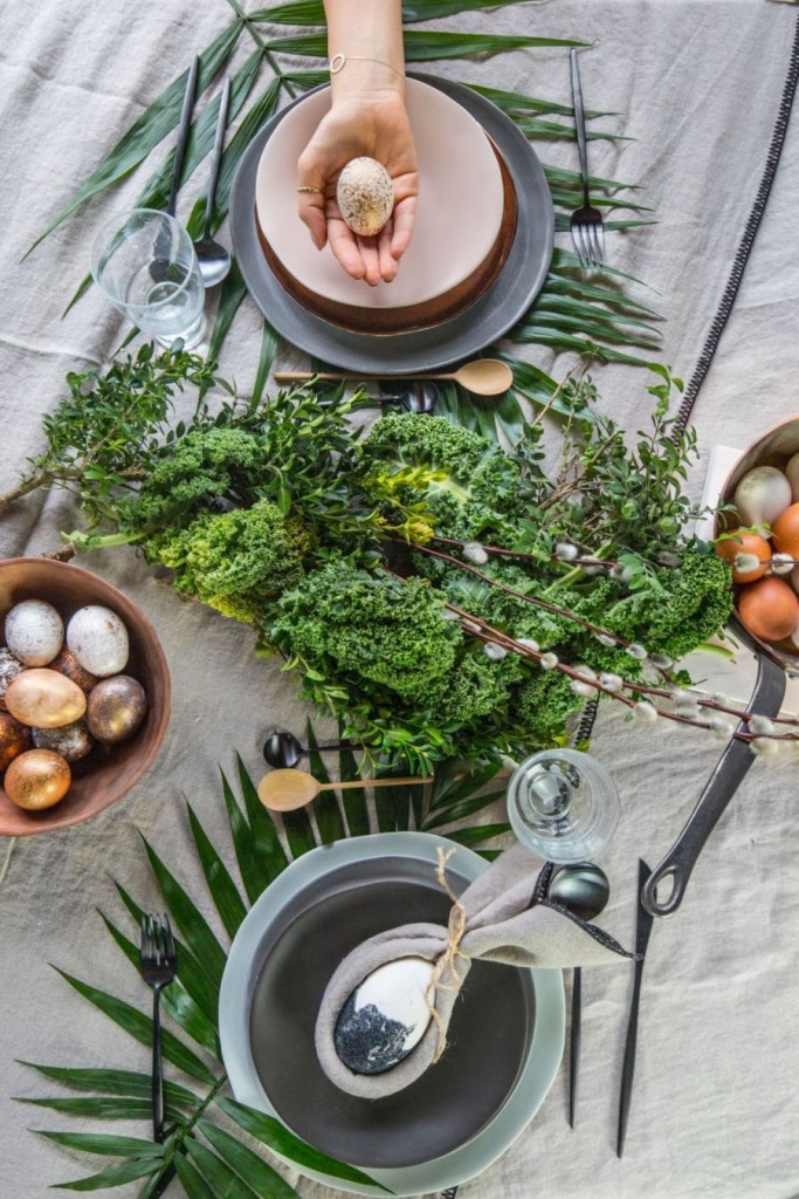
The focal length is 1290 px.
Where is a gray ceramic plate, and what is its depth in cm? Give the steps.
Pixel: (414, 341)
Edges: (256, 302), (553, 228)
Span in the image = √((553 − 256)² + (302 − 228)²) = 306 px
Real span ≈ 24.4 cm
Distance = focal length × real span / span in the image = 1290 × 24.4 / 306 = 102.9 cm
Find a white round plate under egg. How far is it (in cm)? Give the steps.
Pixel: (438, 213)
Edges: (257, 216), (502, 192)
Span in the image = √((502 − 257)² + (216 − 192)²) = 246 px
Real span ≈ 19.0 cm
Distance = focal length × real span / span in the image = 1290 × 19.0 / 246 = 99.6 cm
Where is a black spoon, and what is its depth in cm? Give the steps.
Pixel: (585, 905)
Edges: (572, 1126), (583, 862)
Span in the image = √((583 − 572)² + (1126 − 862)²) = 264 px
Real span ≈ 20.0 cm
Distance = focal length × real span / span in the image = 1290 × 20.0 / 264 = 97.7 cm
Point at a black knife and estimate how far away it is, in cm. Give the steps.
Pixel: (633, 1019)
Edges: (618, 1156), (642, 858)
Span in the image = √((642 − 618)² + (1156 − 858)²) = 299 px
Real span ≈ 24.1 cm
Distance = focal length × real span / span in the image = 1290 × 24.1 / 299 = 104.0 cm
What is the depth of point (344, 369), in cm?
102.5
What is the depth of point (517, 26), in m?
1.092
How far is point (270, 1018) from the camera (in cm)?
97.7
